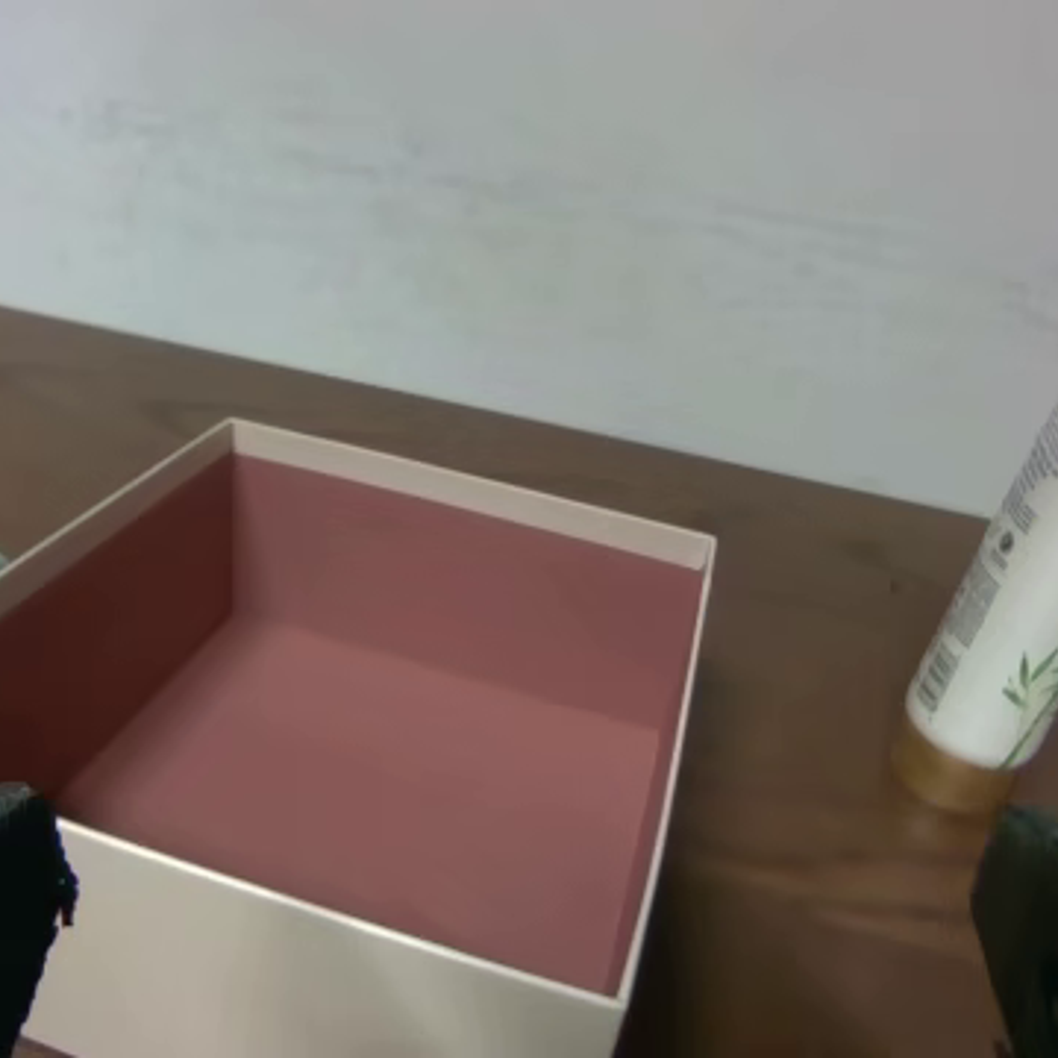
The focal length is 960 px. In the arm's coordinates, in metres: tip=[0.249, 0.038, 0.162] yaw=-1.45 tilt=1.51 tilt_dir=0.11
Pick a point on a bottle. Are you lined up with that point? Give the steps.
Bottle: pixel (1000, 662)
Going straight down, the gripper lands: below the picture
Gap right in the picture ≈ 0.178 m
Gap up in the picture ≈ 0.199 m
Picture right, in the arm's axes = (cos(yaw), sin(yaw)) = (cos(-1.45), sin(-1.45)) = (0.121, -0.993)
Picture up, in the arm's axes = (-sin(yaw), cos(yaw)) = (0.993, 0.121)
Move = gap right × picture right + gap up × picture up = 0.178 × (0.121, -0.993) + 0.199 × (0.993, 0.121) = (0.219, -0.153) m
New position = tip + move = (0.249, 0.038) + (0.219, -0.153) = (0.468, -0.115) m
Distance to move = √(0.219² + (-0.153)²) = 0.267 m
Lined up (within 0.02 m)? 0.267 ≥ 0.02, so no
